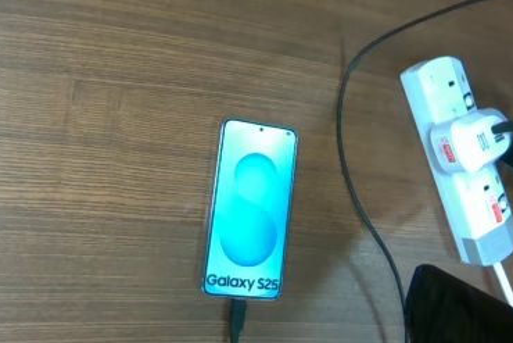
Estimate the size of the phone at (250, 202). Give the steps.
Physical span ≈ 14.5 cm
Endpoints: (240, 296), (259, 124)
Span in the image = √((259 − 240)² + (296 − 124)²) = 173 px
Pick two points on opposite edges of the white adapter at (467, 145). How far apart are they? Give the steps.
Physical span ≈ 20.6 cm
Endpoints: (439, 58), (505, 257)
Span in the image = √((505 − 439)² + (257 − 58)²) = 210 px
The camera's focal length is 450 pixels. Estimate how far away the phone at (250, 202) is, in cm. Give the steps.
Distance = focal length × physical span ÷ span in the image = 450 × 14.5 ÷ 173 = 37.7 cm
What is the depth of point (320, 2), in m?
0.432
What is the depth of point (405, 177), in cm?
44.2
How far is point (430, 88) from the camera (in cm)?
42.9
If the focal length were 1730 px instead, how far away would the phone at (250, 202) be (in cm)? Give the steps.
Distance = focal length × physical span ÷ span in the image = 1730 × 14.5 ÷ 173 = 145.0 cm
